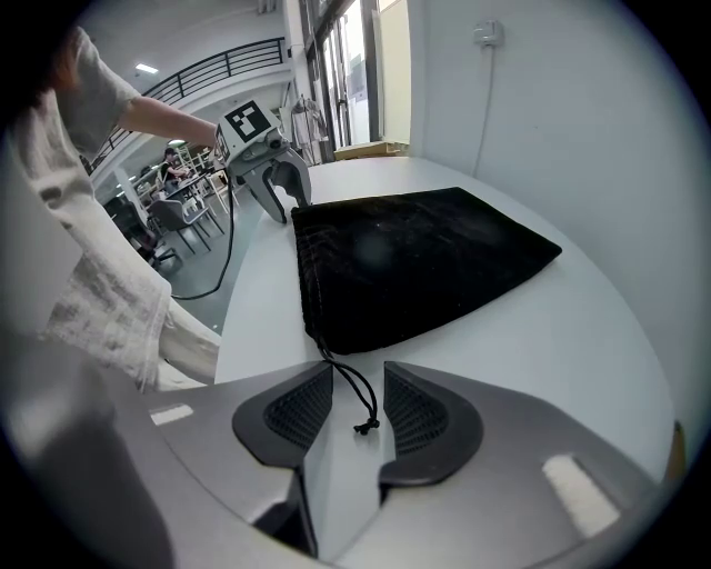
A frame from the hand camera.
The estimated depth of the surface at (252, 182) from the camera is 0.213 meters.
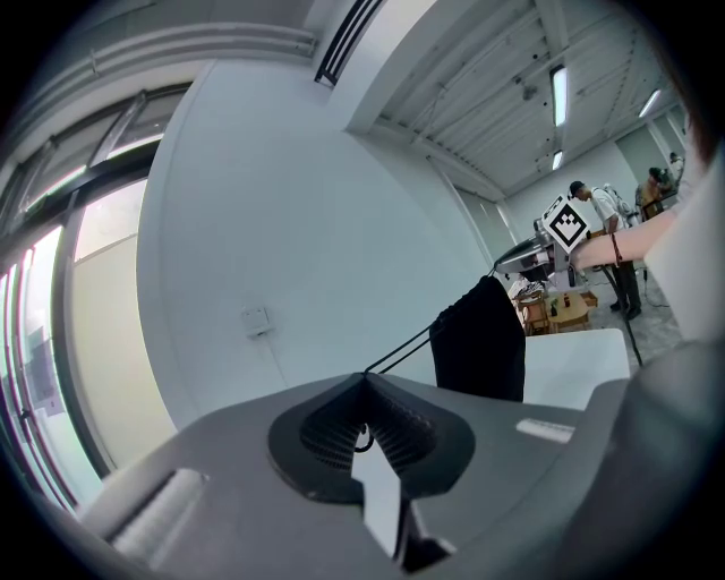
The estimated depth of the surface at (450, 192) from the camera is 1.577 meters.
